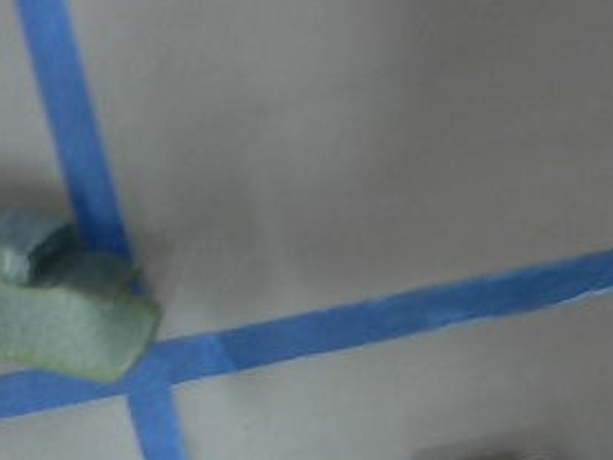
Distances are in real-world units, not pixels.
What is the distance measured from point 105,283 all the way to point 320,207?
0.048m

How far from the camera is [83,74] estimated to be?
21.4 cm

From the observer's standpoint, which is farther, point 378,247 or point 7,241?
point 378,247

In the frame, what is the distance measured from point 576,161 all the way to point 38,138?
113mm

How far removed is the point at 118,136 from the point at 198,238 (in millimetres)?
27

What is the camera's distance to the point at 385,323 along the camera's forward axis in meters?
0.224

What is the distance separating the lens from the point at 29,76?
0.215m

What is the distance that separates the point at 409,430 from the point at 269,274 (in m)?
0.048

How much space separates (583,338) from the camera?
0.224 m

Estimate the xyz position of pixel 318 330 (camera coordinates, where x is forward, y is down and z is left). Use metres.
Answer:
(0.225, 0.022, -0.003)

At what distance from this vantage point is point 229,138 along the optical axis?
0.217m

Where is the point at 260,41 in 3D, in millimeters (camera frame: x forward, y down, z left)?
(212, -38, 9)

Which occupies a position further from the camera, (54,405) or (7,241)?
(54,405)

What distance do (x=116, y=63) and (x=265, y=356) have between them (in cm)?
7.0

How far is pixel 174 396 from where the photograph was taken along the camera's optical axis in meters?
0.229

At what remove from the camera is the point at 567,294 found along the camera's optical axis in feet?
0.728

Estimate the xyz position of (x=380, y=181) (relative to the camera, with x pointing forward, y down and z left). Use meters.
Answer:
(0.218, -0.010, -0.016)

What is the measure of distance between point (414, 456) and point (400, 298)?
0.123ft

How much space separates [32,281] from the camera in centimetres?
19.6

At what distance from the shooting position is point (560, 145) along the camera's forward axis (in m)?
0.215
